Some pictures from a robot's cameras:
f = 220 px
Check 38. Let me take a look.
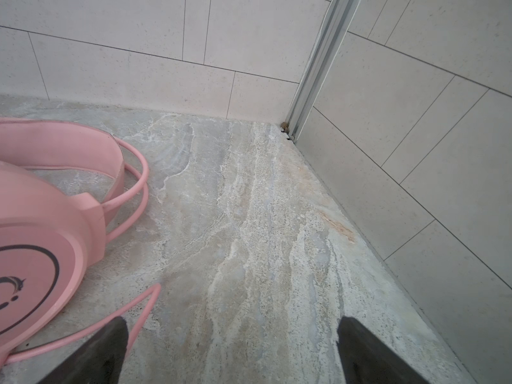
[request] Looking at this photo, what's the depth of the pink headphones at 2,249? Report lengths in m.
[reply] Depth: 0.084 m.
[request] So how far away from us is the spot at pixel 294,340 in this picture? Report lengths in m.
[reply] I'd say 0.173 m.
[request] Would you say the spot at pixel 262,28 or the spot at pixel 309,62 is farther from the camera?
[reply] The spot at pixel 309,62 is the more distant one.
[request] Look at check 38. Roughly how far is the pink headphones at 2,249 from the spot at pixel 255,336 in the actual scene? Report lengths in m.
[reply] roughly 0.164 m
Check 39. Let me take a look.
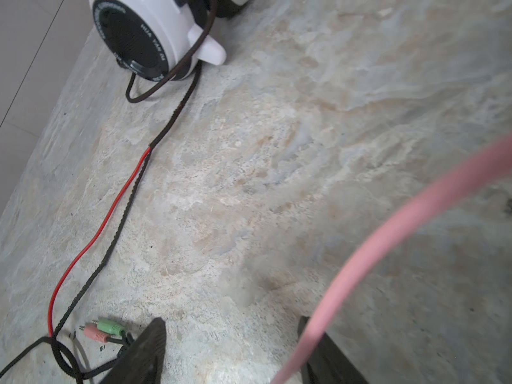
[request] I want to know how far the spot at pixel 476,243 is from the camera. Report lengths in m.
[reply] Looks like 0.105 m.
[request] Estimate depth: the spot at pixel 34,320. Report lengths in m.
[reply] 0.217 m from the camera.
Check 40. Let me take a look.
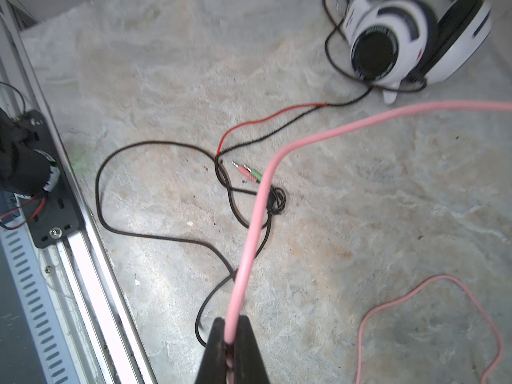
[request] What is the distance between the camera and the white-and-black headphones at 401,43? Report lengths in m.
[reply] 0.313 m from the camera.
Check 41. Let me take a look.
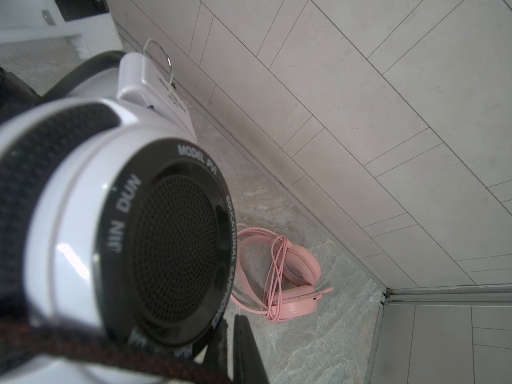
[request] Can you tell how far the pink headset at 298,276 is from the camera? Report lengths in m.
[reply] It's roughly 0.489 m from the lens.
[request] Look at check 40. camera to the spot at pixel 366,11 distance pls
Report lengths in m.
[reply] I'd say 0.345 m.
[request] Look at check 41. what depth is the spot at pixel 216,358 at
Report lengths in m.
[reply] Roughly 0.065 m from the viewpoint.
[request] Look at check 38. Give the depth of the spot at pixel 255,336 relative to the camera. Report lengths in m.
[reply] It's about 0.165 m away.
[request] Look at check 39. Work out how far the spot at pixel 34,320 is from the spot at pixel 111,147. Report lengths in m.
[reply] Approximately 0.213 m.
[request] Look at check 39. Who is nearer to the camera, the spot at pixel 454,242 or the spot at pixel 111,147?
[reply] Should be the spot at pixel 454,242.
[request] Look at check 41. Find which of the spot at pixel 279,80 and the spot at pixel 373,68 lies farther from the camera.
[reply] The spot at pixel 279,80, it's more distant.
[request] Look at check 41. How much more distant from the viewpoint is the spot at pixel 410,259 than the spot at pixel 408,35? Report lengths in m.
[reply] Close to 0.251 m.
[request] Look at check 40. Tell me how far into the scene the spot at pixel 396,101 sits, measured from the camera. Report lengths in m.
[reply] Roughly 0.396 m from the viewpoint.
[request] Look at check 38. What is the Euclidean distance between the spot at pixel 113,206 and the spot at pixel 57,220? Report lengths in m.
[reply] Looks like 0.043 m.
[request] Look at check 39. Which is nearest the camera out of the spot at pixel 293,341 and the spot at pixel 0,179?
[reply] The closer one is the spot at pixel 293,341.
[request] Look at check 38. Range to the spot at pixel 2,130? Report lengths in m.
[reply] Its depth is about 0.171 m.
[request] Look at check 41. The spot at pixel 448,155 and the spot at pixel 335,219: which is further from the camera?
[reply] I'd go with the spot at pixel 335,219.
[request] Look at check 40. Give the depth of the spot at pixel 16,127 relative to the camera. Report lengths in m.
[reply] It's roughly 0.293 m from the lens.
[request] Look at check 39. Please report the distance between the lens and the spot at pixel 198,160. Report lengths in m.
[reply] Looks like 0.186 m.
